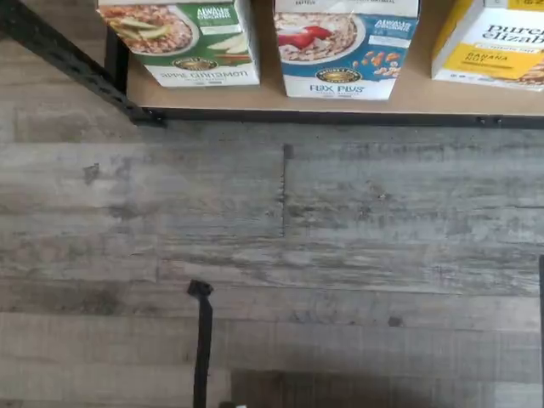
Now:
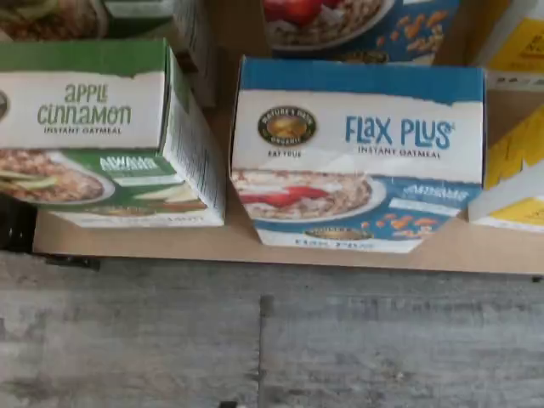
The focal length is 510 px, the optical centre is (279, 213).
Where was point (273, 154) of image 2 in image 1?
[298, 3]
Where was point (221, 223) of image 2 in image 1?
[258, 83]
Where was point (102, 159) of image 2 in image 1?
[199, 9]
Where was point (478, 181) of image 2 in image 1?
[415, 15]
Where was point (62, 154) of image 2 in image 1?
[176, 6]
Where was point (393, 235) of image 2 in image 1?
[374, 74]
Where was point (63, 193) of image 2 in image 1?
[165, 43]
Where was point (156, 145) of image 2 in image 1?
[231, 0]
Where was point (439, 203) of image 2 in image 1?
[396, 36]
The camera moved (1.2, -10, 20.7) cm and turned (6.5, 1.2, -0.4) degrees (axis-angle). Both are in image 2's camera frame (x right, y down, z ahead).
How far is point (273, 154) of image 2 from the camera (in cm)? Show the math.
Match in image 1: (298, 3)
Lens distortion: small
With the camera's turn undone = (298, 3) rotated by (-6.5, -1.2, 0.4) degrees = (288, 68)
Parallax in y = 68 − 154 = -86 px
Pixels from centre = 68 − 213 = -145 px
Depth = (focal length × move down − pixels from centre × move ahead) ÷ parallax = (510 × (-10) − (-145) × 20.7) ÷ (-86) = (-5100 − (-3001.5)) ÷ (-86) = -2098.5 ÷ (-86) = 24.4 cm
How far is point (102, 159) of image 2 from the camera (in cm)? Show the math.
Match in image 1: (199, 9)
Lens distortion: small
With the camera's turn undone = (199, 9) rotated by (-6.5, -1.2, 0.4) degrees = (192, 72)
Parallax in x = 192 − 102 = 90 px
Pixels from centre = 192 − 279 = -87 px
Depth = (focal length × move right − pixels from centre × move ahead) ÷ parallax = (510 × 1.2 − (-87) × 20.7) ÷ 90 = (612 − (-1800.9)) ÷ 90 = 2412.9 ÷ 90 = 26.8 cm
